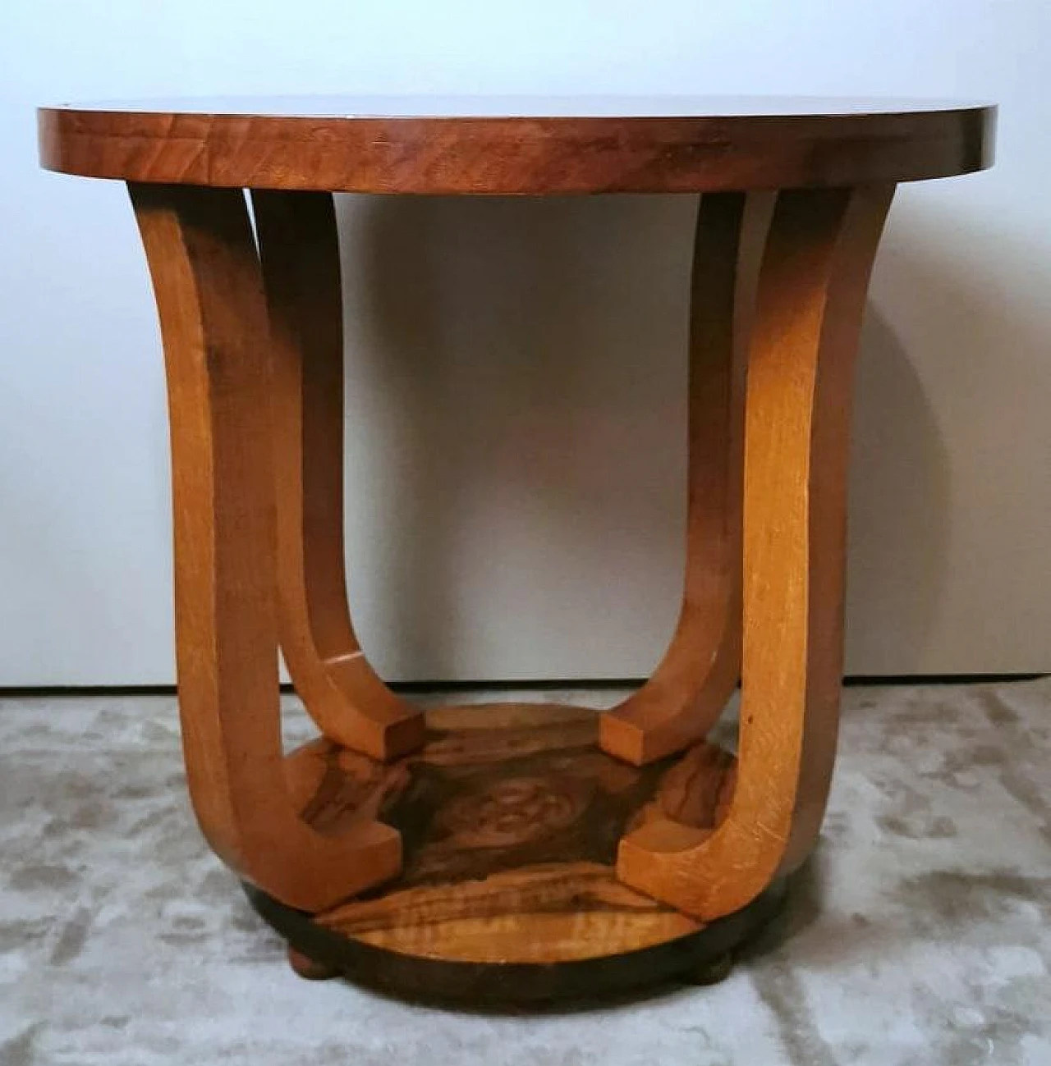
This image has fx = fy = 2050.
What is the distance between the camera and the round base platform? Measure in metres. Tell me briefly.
I'd estimate 1.51 m.
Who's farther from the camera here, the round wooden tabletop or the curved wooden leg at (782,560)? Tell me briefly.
Looks like the curved wooden leg.
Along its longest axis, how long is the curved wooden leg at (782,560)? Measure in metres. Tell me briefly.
Approximately 0.48 m.
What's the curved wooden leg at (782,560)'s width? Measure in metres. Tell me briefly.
0.06 m or so.
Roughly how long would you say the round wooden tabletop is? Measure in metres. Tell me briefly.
It comes to about 0.54 m.
